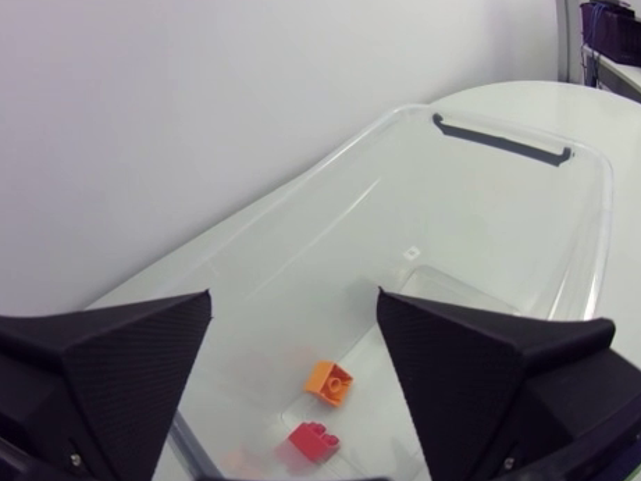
Next: the orange brick located at (330, 382) or the pink brick located at (310, 439), which is closer to the camera?
[A] the orange brick
[B] the pink brick
B
Now find how far the spot at pixel (217, 113) is from the pink brick located at (310, 439).
[A] 46.7 in
[B] 28.1 in
[C] 16.9 in
[D] 10.2 in
C
Using depth, how far is the orange brick located at (330, 382) from the spot at pixel (192, 13)?
[A] 18.6 in
[B] 6.9 in
[C] 30.5 in
[D] 11.3 in
A
Between the spot at pixel (274, 341) and the spot at pixel (323, 139), how far is it?
[A] 76.0 in
[B] 16.5 in
[C] 35.4 in
B
